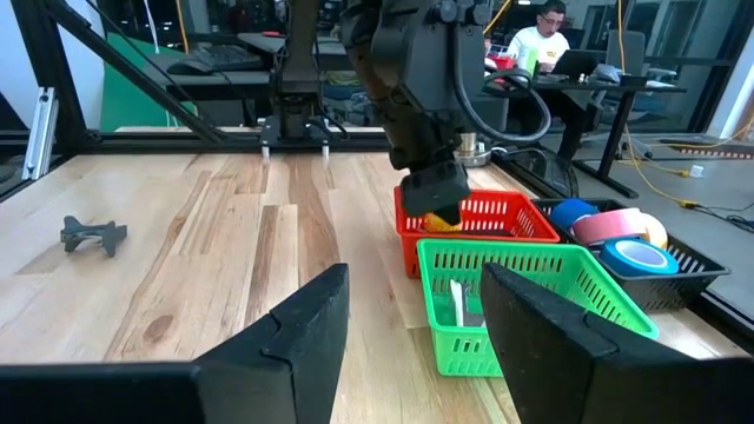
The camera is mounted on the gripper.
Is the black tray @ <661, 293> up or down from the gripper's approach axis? Down
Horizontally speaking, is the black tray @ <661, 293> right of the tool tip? Yes
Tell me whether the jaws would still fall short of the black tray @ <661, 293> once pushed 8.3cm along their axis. Yes
